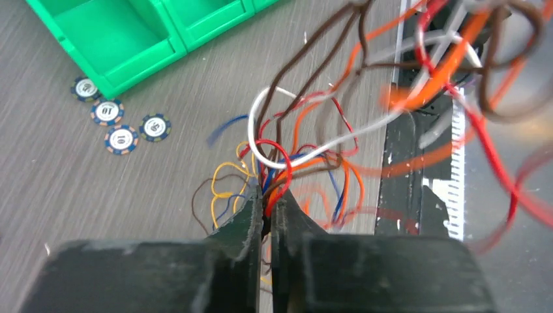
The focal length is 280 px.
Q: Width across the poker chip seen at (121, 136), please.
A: 4.1 cm.
